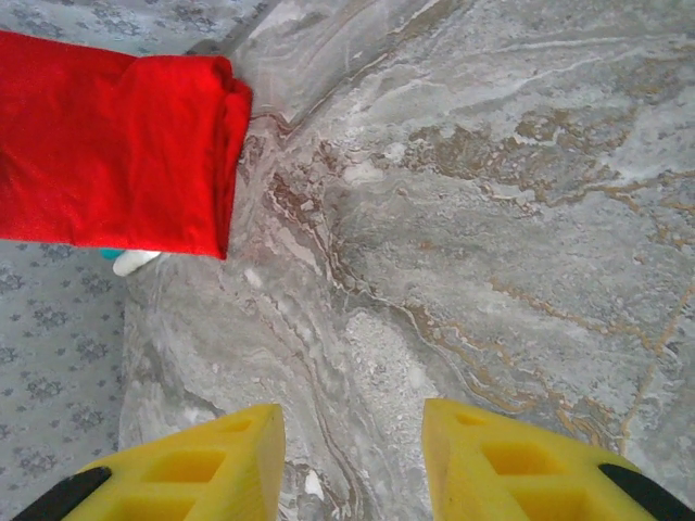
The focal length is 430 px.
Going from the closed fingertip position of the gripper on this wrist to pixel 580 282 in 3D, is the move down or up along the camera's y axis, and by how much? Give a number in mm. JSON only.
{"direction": "up", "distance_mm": 26}

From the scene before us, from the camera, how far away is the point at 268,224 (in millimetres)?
371

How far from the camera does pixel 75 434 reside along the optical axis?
698 millimetres

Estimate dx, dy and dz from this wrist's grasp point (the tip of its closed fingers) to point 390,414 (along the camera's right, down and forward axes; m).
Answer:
(0.023, 0.054, 0.155)

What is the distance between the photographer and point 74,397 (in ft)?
2.315

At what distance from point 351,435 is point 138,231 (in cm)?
30.5

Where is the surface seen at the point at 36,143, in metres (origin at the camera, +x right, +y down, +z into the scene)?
(-0.297, -0.111, 0.399)

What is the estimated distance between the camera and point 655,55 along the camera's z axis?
6.39 inches

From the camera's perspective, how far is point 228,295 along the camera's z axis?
1.371 feet

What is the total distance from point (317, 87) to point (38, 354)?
2.170 feet

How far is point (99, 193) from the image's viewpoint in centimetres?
42.6

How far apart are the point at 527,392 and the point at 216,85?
0.378 meters

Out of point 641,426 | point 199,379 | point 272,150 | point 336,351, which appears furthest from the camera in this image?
point 199,379

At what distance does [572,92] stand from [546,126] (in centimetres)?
1.7

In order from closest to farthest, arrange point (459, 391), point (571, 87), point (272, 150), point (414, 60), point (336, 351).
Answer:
point (571, 87) < point (459, 391) < point (414, 60) < point (336, 351) < point (272, 150)

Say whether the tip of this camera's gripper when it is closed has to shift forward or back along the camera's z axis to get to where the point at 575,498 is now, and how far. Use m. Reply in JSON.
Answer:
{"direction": "back", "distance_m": 0.035}

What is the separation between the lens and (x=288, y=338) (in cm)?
33.4

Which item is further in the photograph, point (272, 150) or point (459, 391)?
point (272, 150)

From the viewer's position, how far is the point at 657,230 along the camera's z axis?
0.157 meters

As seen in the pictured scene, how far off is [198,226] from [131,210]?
2.99 inches

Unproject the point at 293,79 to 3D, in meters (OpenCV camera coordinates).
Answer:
(-0.047, -0.155, 0.361)

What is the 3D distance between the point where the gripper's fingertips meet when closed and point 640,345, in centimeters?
12.7

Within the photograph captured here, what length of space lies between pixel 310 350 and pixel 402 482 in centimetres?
11.1

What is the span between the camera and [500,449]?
0.071m

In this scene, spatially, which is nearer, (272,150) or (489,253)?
(489,253)

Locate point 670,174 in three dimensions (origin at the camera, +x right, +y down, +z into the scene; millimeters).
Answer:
(119, -32, 155)

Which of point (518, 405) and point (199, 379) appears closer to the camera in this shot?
point (518, 405)
